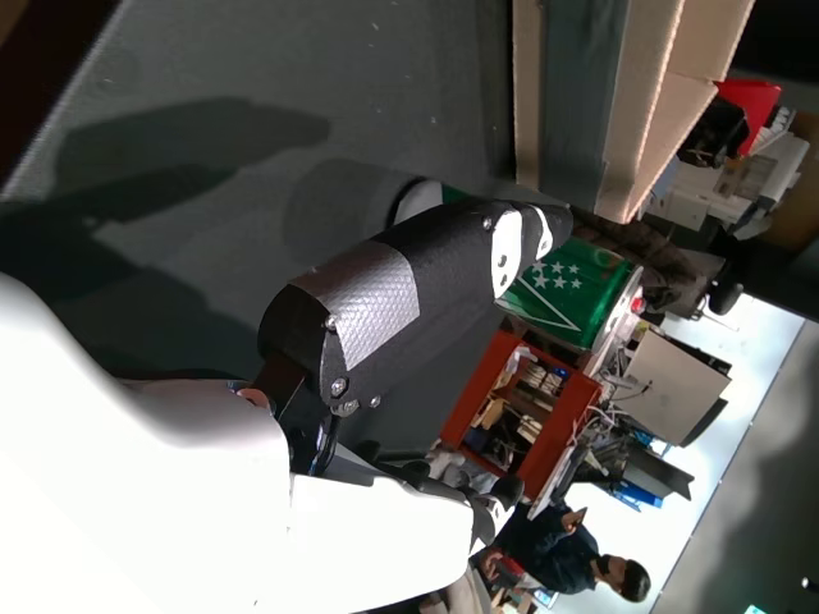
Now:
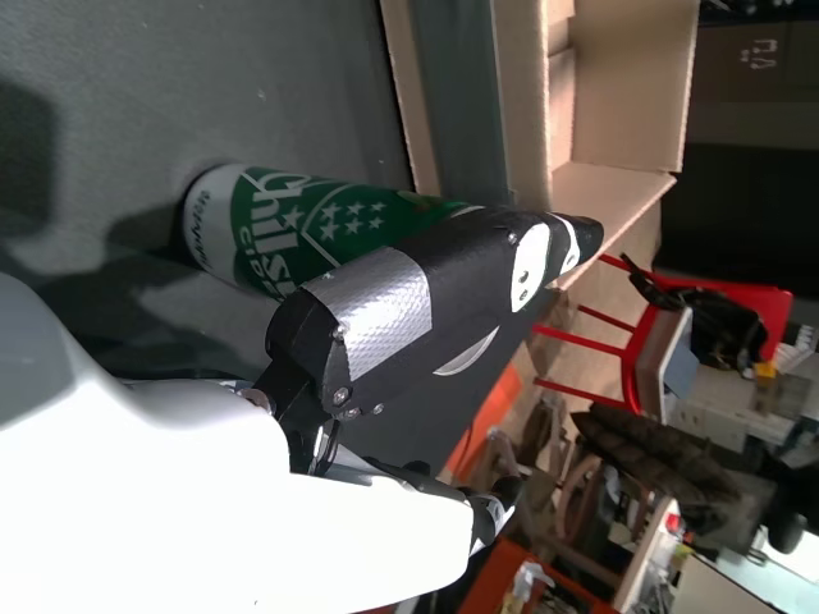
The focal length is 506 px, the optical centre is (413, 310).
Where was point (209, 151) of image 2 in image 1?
[404, 178]
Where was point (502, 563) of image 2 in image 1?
[497, 349]
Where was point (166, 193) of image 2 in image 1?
[382, 218]
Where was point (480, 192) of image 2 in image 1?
[576, 156]
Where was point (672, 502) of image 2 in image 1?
[639, 288]
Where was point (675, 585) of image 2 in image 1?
[631, 349]
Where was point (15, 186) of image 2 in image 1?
[319, 253]
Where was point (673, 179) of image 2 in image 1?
[716, 91]
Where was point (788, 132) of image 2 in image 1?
out of view
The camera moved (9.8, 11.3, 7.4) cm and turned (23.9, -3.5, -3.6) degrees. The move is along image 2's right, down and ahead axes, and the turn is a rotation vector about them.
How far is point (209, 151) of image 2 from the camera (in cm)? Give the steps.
In image 1: (404, 178)
Lens distortion: small
With the camera's turn undone = (404, 178) rotated by (-23.9, 3.5, 3.6) degrees = (437, 393)
Shift in y = 393 - 151 = 242 px
Pixels from centre = 393 - 310 = 83 px
Depth = (focal length * move down - pixels from centre * move ahead) / shift = (506 * 11.3 - 83 * 7.4) / 242 = (5717.8 - 614.2) / 242 = 5103.6 / 242 = 21.1 cm
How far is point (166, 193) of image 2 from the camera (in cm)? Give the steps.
In image 1: (382, 218)
Lens distortion: small
With the camera's turn undone = (382, 218) rotated by (-23.9, 3.5, 3.6) degrees = (412, 431)
Shift in x = 412 - 166 = 246 px
Pixels from centre = 412 - 413 = -1 px
Depth = (focal length * move right - pixels from centre * move ahead) / shift = (506 * 9.8 - (-1) * 7.4) / 246 = (4958.8 - (-7.4)) / 246 = 4966.2 / 246 = 20.2 cm
